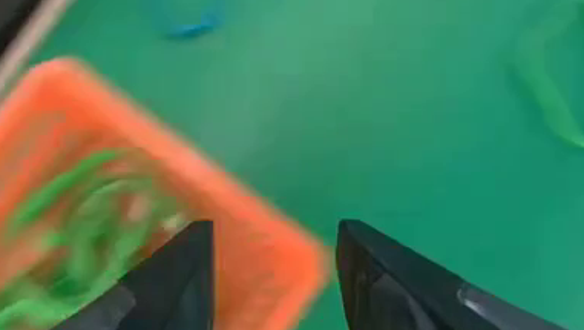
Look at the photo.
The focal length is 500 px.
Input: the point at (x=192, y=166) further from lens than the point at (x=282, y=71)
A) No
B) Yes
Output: A
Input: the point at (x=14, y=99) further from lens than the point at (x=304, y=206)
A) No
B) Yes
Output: A
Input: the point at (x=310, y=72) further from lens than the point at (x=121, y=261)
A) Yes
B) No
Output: A
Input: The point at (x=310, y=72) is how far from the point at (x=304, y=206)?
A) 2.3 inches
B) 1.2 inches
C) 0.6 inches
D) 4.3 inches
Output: A
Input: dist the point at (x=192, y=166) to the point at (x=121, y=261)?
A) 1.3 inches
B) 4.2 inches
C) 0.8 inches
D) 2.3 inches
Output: D
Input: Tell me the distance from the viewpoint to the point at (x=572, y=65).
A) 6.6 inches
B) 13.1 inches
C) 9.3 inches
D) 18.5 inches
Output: C
